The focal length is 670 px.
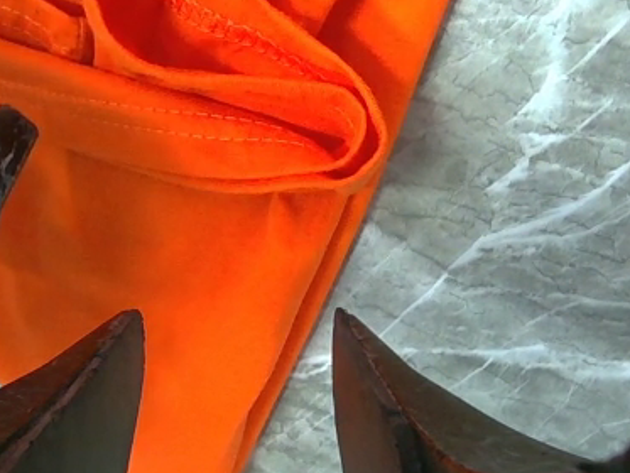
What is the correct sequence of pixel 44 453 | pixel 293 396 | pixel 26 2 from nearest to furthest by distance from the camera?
pixel 44 453 → pixel 26 2 → pixel 293 396

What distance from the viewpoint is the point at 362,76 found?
17.1 centimetres

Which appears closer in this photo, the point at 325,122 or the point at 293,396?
the point at 325,122

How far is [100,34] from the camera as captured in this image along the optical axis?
163 millimetres

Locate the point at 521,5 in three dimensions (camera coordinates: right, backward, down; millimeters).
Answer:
(48, -159, -54)

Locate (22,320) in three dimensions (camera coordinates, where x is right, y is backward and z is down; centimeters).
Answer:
(-11.0, -24.0, 3.1)

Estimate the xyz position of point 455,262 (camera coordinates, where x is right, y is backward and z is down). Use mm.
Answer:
(38, -185, 7)

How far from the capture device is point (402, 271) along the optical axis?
7.55 inches

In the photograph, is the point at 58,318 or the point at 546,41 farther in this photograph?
the point at 58,318

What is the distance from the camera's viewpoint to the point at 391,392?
97 millimetres

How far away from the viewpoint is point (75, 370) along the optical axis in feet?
0.336

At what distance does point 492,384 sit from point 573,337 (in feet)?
0.088

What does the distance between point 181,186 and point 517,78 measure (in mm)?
96

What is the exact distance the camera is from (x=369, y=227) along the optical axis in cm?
19.2

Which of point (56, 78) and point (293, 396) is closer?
point (56, 78)

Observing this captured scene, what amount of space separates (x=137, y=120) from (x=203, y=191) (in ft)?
0.095

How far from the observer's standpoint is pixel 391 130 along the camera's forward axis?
175 millimetres

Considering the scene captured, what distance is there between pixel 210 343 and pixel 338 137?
0.085 m

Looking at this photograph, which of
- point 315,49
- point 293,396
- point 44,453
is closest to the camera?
point 44,453

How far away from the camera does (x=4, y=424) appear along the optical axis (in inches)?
3.14

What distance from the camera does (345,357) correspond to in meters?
0.123

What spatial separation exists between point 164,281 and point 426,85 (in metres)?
0.100
